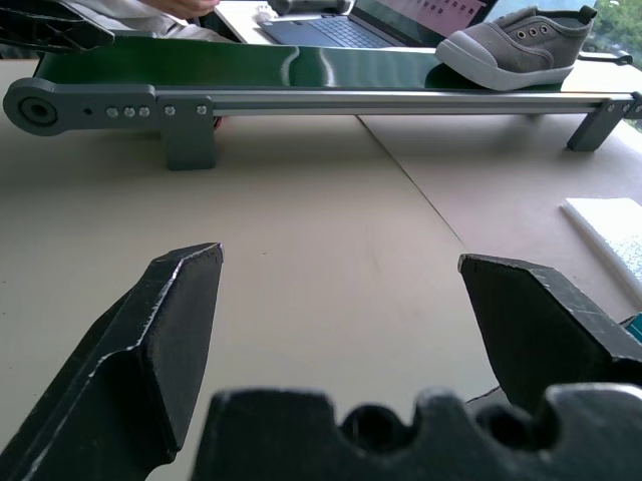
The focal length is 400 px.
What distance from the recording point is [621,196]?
42.2 centimetres

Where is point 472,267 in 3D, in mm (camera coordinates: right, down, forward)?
(40, 7, 100)

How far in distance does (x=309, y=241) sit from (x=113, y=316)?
9.69 inches

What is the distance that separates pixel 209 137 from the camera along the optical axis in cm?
31.1

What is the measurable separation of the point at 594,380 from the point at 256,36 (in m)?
0.712

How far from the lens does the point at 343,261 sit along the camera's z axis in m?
0.299

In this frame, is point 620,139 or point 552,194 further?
point 620,139

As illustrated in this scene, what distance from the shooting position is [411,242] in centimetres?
32.7

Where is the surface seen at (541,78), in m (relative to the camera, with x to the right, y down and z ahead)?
(0.221, -0.157, 0.384)

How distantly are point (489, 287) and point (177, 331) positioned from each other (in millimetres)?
68

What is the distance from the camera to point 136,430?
0.204 feet

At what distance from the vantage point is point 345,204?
34.8 cm

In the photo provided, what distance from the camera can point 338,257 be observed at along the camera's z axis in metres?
0.301

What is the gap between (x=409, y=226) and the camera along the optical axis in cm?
34.0

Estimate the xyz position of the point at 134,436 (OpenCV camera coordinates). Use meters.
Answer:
(-0.029, 0.032, 0.063)

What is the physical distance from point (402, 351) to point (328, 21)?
706mm

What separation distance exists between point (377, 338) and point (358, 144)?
0.232 metres

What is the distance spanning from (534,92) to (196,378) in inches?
16.98

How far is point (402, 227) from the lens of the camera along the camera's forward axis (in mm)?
338

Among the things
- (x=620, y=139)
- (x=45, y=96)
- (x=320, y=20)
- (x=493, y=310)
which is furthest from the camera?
(x=320, y=20)

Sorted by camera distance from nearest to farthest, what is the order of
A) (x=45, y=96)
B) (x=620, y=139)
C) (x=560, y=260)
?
1. (x=45, y=96)
2. (x=560, y=260)
3. (x=620, y=139)

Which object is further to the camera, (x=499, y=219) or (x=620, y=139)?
(x=620, y=139)

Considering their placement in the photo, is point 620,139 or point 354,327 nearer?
point 354,327
